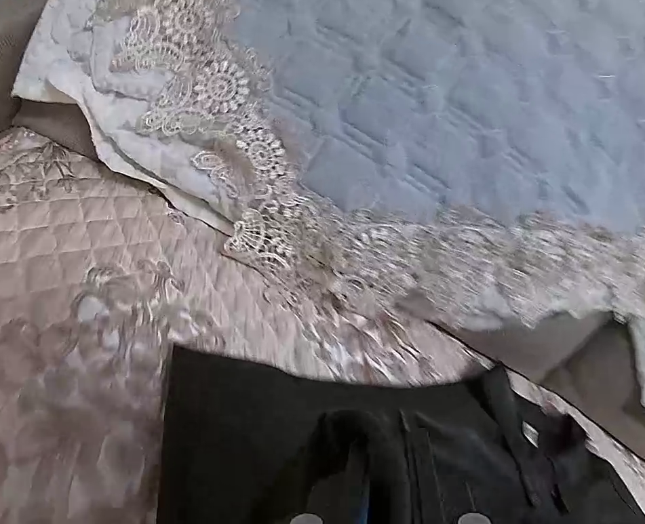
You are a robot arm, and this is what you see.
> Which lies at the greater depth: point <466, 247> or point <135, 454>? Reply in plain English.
Looking at point <466, 247> and point <135, 454>, the one further back is point <466, 247>.
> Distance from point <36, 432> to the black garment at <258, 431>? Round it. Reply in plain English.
The black garment at <258, 431> and point <36, 432> are 12 cm apart.
